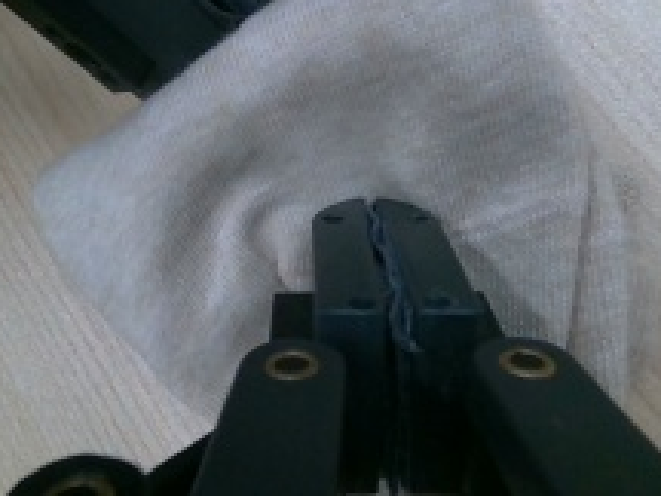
**Find the cloth. Give the pixel, then the depth in inches.**
column 387, row 117, 3.4 in

